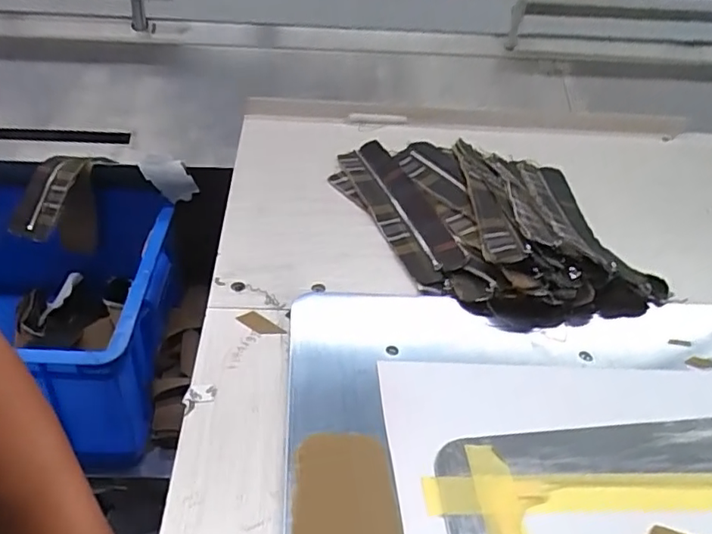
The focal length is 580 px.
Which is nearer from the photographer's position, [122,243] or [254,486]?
[254,486]

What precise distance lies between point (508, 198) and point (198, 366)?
0.343 metres

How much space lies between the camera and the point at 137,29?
1.133 metres

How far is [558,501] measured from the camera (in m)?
0.349

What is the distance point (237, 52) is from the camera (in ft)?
3.466

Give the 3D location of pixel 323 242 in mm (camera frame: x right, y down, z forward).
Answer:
(-31, -23, 534)

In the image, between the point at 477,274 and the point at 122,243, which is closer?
the point at 477,274

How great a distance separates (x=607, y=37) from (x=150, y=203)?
917 mm

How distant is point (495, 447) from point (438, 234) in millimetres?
230

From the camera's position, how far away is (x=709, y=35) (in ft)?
3.866

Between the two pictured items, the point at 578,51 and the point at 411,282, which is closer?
the point at 411,282

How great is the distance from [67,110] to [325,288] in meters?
0.850

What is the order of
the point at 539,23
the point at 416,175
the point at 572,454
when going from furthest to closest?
the point at 539,23 > the point at 416,175 > the point at 572,454

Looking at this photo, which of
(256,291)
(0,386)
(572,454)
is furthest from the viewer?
(256,291)

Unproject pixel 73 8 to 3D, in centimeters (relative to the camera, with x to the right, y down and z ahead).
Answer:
(-53.5, -48.9, 105.1)

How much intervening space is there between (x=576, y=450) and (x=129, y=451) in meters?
0.576

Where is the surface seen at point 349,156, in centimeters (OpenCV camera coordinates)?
(-0.9, -13.0, 68.0)

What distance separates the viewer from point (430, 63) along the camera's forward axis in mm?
1093

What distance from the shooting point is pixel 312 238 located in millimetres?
539

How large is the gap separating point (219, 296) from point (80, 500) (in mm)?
190

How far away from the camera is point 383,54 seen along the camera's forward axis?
41.68 inches

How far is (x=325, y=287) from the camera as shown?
0.510 meters

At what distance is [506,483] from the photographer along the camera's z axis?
354mm
